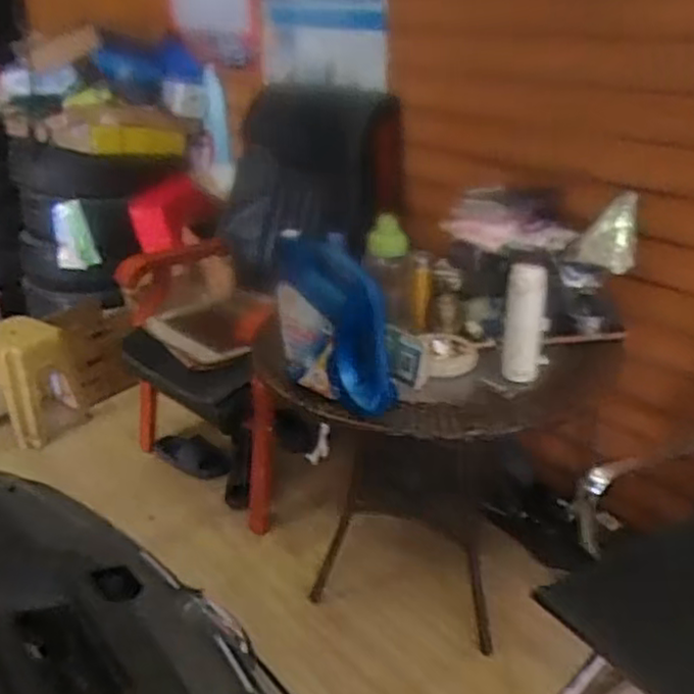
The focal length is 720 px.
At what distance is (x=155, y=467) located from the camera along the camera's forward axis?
240.9cm

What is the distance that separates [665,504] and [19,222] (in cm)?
228.7

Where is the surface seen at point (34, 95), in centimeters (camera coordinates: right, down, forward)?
(-104.8, -84.3, 242.1)

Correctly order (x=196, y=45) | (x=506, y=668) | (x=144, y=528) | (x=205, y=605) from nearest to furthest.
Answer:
1. (x=205, y=605)
2. (x=506, y=668)
3. (x=144, y=528)
4. (x=196, y=45)

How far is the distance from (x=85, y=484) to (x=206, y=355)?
2.070 feet

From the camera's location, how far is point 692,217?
1571mm

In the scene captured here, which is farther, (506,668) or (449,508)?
(449,508)

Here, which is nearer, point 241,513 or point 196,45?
point 241,513

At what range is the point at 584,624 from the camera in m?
1.237

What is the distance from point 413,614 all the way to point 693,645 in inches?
29.27

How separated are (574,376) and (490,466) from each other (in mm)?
554

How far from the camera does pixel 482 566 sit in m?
1.933

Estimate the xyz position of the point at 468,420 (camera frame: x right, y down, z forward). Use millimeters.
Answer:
(219, 133, 1301)

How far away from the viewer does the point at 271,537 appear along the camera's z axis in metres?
2.036

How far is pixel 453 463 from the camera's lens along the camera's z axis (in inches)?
81.10

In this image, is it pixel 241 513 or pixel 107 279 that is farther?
pixel 107 279

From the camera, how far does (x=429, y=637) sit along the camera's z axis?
176.0cm

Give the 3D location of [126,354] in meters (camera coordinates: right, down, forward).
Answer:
(-0.653, 0.023, 2.137)

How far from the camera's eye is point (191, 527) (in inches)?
90.74

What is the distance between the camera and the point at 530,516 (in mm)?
2036

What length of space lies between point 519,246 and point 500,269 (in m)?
0.073

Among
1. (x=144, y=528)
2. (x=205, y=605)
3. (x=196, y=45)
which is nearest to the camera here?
(x=205, y=605)

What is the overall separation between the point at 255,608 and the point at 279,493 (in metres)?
0.340
